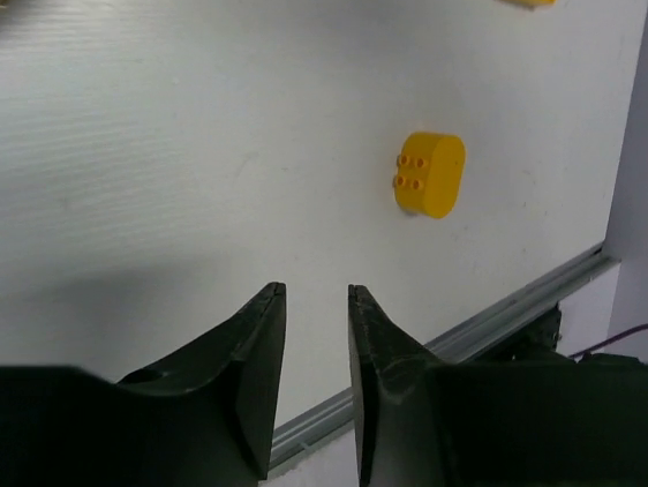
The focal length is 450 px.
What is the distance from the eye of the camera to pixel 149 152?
0.775 feet

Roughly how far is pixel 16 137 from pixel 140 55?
68 millimetres

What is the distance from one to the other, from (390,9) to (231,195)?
0.167 metres

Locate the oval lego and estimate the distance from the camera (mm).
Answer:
(429, 173), 327 mm

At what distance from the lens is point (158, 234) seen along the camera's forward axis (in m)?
0.251

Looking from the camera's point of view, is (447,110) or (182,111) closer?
(182,111)

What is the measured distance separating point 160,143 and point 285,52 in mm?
92

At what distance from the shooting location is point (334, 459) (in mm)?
393

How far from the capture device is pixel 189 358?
0.279 ft

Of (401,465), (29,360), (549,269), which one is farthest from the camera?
(549,269)

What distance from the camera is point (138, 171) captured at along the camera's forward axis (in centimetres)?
23.6

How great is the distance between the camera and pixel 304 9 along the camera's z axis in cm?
26.6

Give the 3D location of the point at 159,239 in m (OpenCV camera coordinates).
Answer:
(-0.091, -0.002, 0.252)

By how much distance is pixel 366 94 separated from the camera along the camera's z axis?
0.311m

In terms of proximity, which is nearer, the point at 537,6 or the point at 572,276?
the point at 537,6

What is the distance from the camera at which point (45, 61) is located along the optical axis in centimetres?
19.9

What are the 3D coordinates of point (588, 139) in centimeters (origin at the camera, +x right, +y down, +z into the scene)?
(31.4, -12.4, 52.6)

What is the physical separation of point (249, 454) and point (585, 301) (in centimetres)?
68.1
